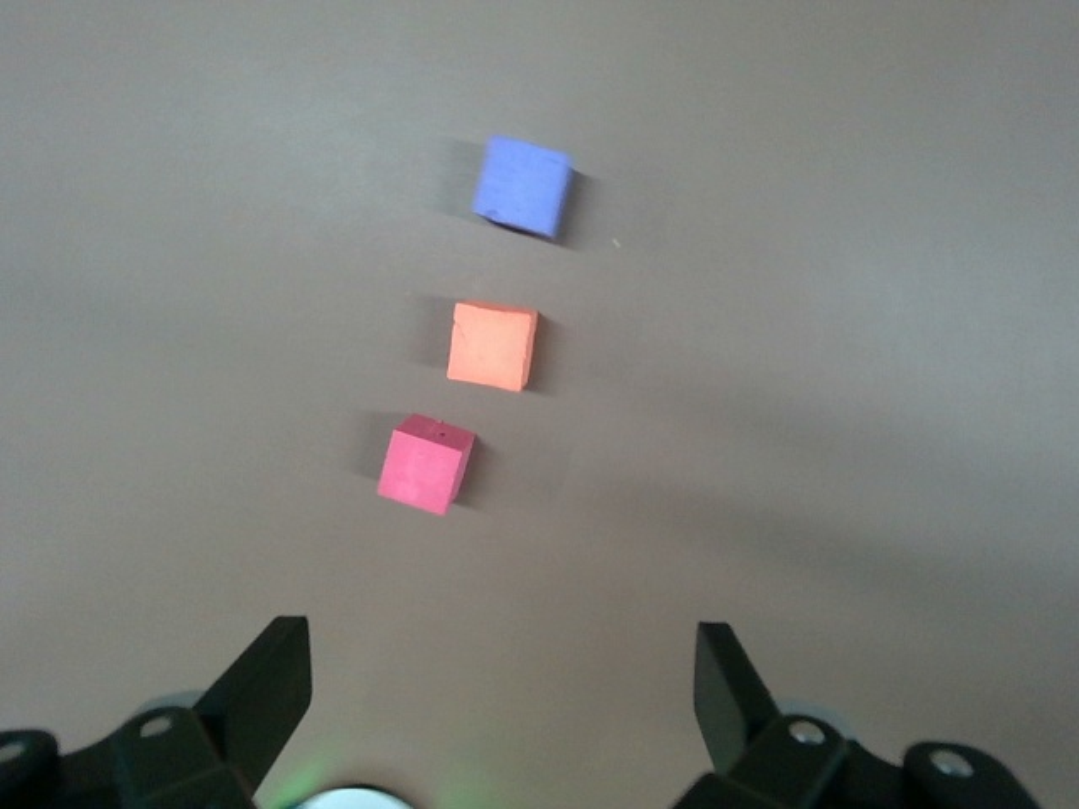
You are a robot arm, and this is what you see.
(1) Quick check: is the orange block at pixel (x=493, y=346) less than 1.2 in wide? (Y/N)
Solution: N.
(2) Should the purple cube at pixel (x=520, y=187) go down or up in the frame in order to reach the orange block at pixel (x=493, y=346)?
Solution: Down.
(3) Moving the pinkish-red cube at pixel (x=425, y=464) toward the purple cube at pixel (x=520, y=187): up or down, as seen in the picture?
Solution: Up.
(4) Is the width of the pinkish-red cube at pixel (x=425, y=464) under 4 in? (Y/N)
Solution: Y.
